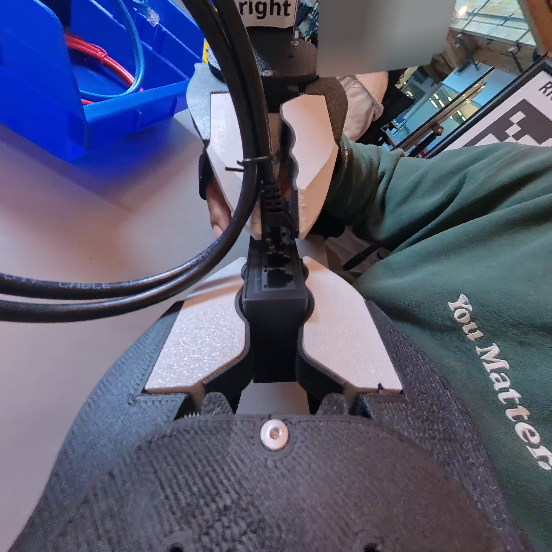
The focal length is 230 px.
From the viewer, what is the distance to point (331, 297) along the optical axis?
0.313ft

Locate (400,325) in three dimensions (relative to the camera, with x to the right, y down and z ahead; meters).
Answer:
(0.137, 0.055, 0.255)

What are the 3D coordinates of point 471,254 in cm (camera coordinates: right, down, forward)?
(20.4, -2.3, 24.2)

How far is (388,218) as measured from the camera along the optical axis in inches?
14.48

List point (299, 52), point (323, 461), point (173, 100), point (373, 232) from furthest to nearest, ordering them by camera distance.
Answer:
1. point (373, 232)
2. point (173, 100)
3. point (299, 52)
4. point (323, 461)

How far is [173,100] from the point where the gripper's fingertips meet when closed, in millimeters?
249

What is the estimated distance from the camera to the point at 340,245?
7.242ft

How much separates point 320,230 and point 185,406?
355 millimetres

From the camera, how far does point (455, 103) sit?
0.72m

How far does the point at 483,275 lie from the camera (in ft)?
0.73

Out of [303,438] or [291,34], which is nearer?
[303,438]

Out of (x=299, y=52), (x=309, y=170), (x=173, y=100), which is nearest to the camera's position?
(x=309, y=170)

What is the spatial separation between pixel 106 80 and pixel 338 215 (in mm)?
353

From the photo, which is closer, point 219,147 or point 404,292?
point 219,147

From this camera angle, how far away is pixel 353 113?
954mm

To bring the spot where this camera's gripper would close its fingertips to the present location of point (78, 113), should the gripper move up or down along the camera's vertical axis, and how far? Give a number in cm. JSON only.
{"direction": "up", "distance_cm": 10.2}

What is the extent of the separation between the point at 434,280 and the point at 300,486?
0.869 ft

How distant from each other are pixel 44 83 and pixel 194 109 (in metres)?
0.11

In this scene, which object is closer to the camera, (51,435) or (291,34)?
(51,435)

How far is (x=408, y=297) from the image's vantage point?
0.844ft

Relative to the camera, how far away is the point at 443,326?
0.23 m

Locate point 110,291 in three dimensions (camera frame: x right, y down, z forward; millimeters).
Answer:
(-59, 6, 83)

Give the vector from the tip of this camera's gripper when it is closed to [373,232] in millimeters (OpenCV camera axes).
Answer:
(165, -64, 247)

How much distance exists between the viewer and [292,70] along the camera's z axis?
14.0cm

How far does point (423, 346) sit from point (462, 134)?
2.237ft

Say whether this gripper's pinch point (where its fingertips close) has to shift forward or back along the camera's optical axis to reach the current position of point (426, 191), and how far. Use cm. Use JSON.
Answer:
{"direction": "forward", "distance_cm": 18.3}

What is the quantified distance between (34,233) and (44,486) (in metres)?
0.14
